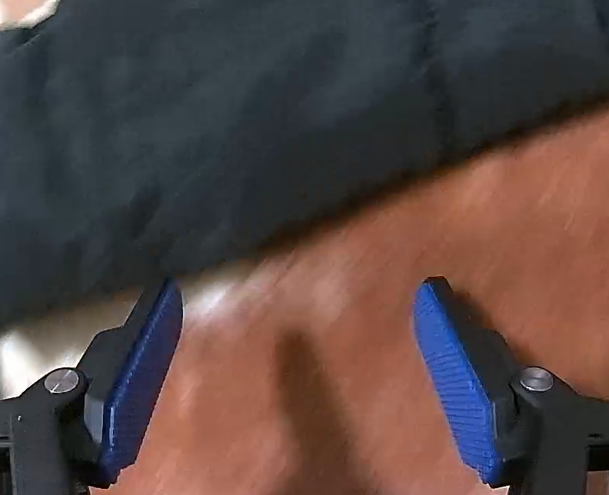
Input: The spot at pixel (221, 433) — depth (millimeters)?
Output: 148 millimeters
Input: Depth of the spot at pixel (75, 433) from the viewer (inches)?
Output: 2.8 inches
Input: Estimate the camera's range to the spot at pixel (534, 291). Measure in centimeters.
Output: 11.1 centimeters
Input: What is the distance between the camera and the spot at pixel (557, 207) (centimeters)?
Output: 11.1 centimeters
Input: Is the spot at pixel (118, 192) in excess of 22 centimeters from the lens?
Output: No
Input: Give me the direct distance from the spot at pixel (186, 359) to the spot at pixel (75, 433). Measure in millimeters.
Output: 93 millimeters
